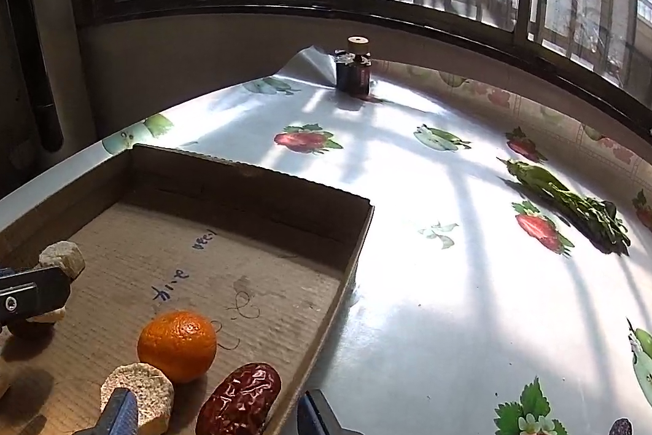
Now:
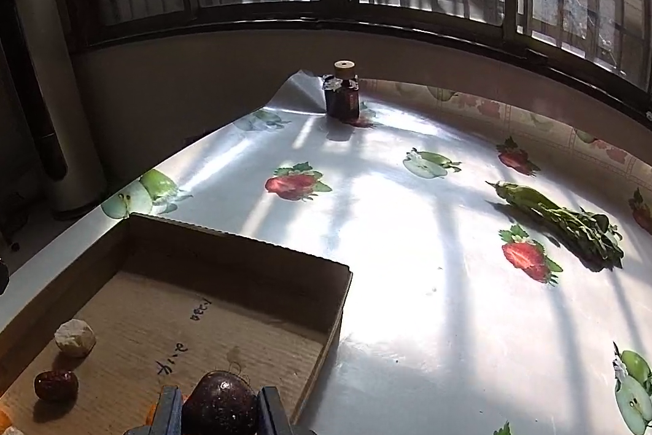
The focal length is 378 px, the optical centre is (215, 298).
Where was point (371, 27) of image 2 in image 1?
[383, 21]
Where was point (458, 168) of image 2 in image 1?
[468, 146]
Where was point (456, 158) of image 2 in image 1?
[466, 138]
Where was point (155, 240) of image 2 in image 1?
[158, 174]
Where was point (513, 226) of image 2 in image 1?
[524, 201]
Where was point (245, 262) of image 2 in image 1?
[256, 194]
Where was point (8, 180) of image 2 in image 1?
[3, 149]
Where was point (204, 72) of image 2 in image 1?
[210, 53]
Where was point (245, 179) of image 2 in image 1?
[254, 132]
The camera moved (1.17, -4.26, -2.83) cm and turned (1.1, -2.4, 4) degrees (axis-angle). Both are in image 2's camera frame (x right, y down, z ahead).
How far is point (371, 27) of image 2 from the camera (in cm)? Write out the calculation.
Match in image 1: (383, 21)
Lens distortion: too large to triangulate
Estimated depth ≈ 88.6 cm
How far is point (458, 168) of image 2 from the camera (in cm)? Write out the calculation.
Match in image 1: (468, 146)
Lens distortion: too large to triangulate
Estimated depth ≈ 39.5 cm
